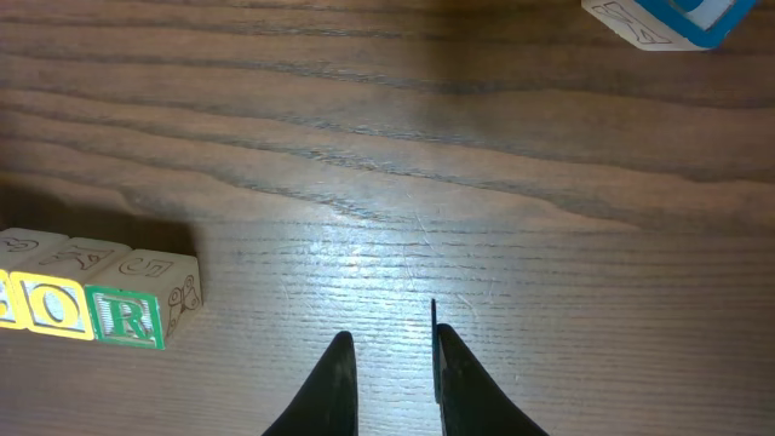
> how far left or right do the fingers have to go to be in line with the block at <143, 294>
Maybe 9.2 centimetres left.
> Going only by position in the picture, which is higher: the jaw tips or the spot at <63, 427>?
The jaw tips are higher in the picture.
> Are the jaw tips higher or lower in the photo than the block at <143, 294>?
The jaw tips are lower in the photo.
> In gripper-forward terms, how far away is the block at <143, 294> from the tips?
5.0 centimetres in the pointing direction.
